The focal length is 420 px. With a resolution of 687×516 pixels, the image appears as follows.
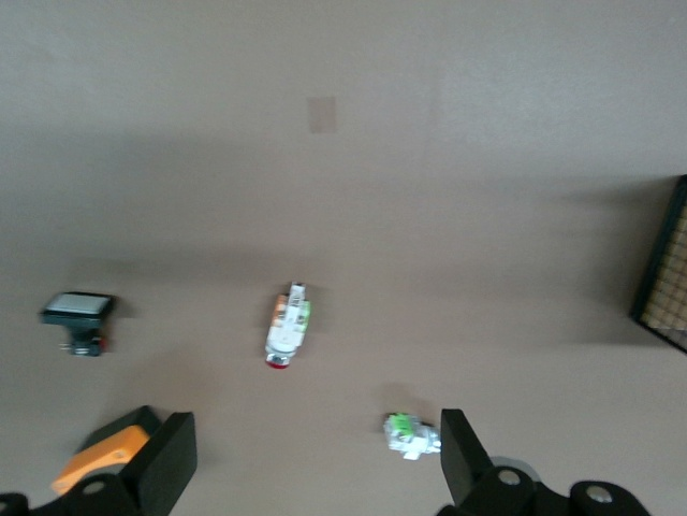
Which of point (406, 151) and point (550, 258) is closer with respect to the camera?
point (406, 151)

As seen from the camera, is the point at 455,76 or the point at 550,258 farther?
the point at 550,258

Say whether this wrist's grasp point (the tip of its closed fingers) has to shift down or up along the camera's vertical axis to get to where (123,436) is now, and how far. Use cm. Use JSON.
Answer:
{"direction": "down", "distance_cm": 10.4}

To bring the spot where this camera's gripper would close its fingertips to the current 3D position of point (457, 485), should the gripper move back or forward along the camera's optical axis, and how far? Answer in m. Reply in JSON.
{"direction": "back", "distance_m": 0.039}

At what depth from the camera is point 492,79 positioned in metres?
0.355

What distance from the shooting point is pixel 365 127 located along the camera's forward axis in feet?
1.181

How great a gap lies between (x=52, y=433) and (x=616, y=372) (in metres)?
0.626

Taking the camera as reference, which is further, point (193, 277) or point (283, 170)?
point (193, 277)

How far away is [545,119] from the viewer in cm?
37.0

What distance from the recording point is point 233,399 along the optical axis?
0.443m

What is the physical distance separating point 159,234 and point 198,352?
0.410ft

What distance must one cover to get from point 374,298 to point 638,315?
284mm

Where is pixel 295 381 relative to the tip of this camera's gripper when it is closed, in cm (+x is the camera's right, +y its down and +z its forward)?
(-4.4, 6.3, 27.7)

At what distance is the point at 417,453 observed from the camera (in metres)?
0.441

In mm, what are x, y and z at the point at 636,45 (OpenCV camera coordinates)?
(249, -186, 355)

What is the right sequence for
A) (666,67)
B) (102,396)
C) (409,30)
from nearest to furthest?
(409,30) < (666,67) < (102,396)

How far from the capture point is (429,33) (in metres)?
0.339

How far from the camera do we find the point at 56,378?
1.368 feet

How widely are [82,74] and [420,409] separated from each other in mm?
452

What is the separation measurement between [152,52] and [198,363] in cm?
28.8

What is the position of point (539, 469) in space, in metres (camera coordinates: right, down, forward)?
(0.239, 0.256, 0.512)

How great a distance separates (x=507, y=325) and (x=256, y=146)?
30.9 cm

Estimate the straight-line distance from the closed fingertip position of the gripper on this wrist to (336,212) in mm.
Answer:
244

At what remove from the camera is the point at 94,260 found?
0.380 m

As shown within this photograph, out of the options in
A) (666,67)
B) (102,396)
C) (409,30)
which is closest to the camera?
(409,30)

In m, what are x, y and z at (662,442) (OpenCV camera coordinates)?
(0.392, 0.223, 0.513)

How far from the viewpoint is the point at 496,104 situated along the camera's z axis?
14.26 inches
